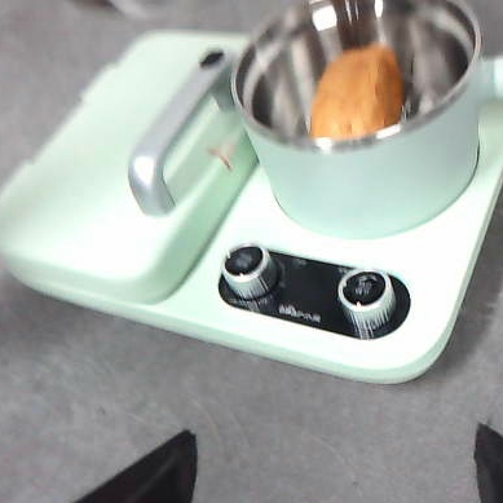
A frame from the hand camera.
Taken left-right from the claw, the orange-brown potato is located 0.015 m to the right.
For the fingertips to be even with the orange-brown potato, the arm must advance 0.267 m.
